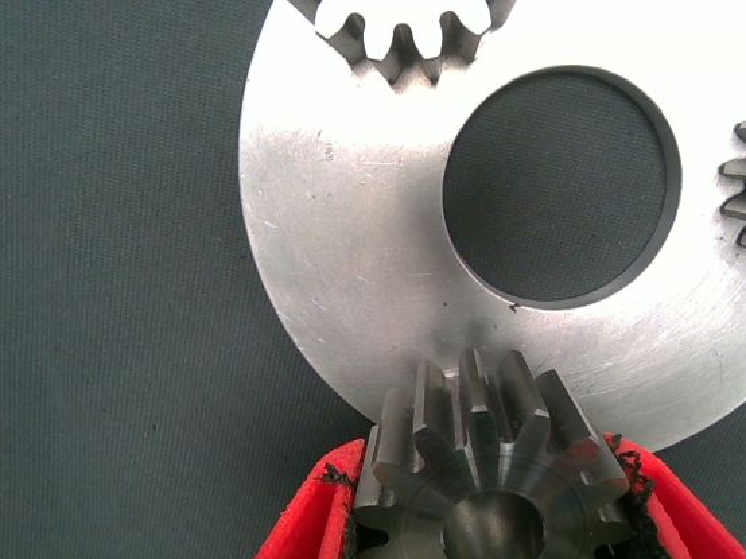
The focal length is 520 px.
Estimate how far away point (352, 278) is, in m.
0.115
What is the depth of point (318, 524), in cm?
7.4
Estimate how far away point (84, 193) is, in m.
0.116
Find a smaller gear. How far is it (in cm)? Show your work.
Location: (492, 488)
Edges: (355, 499), (626, 491)
Apparent size = sqrt((626 - 355)^2 + (499 - 491)^2) = 271 px
Physical size ≈ 4.0 cm
Depth = focal length * physical size / apparent size = 520 * 4.0 / 271 = 7.7 cm
